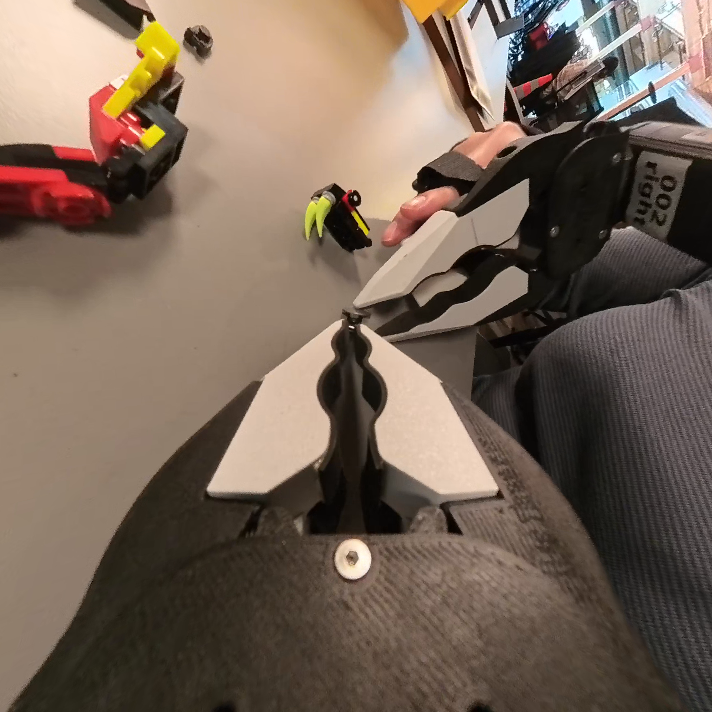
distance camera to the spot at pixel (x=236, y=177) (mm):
136
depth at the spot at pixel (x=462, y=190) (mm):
166
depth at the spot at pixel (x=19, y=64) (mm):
90
